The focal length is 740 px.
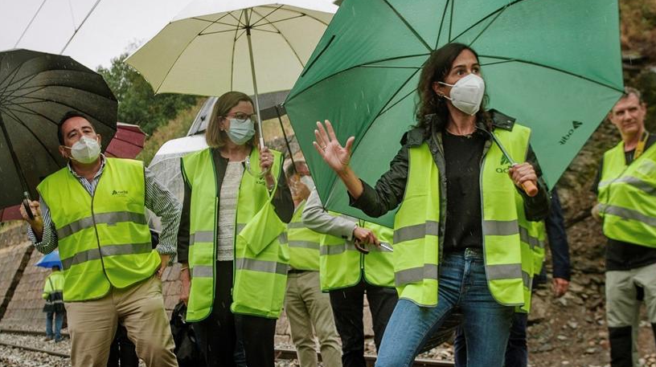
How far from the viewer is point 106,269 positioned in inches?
186

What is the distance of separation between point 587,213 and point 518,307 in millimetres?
8903

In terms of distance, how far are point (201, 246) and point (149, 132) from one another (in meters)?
36.0

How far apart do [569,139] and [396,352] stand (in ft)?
4.31

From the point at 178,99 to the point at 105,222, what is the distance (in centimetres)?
3584

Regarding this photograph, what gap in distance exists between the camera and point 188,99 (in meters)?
40.0

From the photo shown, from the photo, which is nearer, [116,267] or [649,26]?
[116,267]

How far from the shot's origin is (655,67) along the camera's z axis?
12513 mm

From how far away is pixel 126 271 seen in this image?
15.6ft

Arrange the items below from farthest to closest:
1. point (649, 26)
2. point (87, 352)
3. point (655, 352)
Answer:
point (649, 26)
point (655, 352)
point (87, 352)

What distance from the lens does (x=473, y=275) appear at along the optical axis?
3.29 meters

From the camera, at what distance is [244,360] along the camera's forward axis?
537cm

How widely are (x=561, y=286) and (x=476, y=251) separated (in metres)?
2.98

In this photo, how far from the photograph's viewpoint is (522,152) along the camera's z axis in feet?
11.1

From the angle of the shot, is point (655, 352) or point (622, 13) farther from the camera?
point (622, 13)

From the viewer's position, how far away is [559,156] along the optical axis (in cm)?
357

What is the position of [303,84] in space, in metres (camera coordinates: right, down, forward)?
(-0.13, -0.50, 3.72)

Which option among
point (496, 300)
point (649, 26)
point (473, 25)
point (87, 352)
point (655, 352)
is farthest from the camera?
point (649, 26)

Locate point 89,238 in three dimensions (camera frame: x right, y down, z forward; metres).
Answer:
(-1.56, 0.36, 4.75)

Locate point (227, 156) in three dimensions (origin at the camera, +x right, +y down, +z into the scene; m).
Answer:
(-0.70, -0.19, 5.09)

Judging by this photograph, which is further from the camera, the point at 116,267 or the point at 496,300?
the point at 116,267

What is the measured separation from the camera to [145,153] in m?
31.2

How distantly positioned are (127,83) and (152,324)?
141 ft
